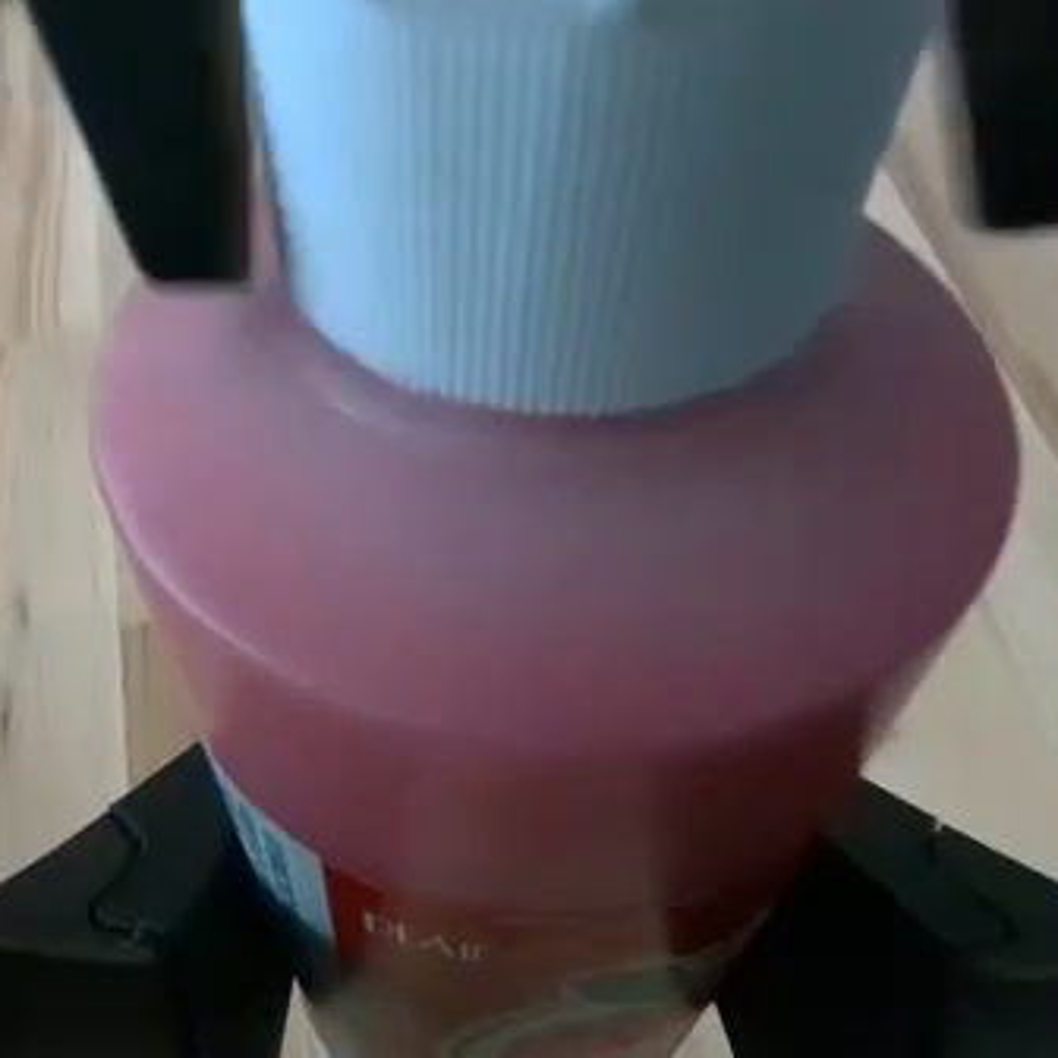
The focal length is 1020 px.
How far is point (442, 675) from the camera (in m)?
0.046
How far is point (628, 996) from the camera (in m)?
0.070
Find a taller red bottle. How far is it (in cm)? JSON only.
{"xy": [555, 458], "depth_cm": 4.9}
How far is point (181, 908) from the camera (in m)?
0.063
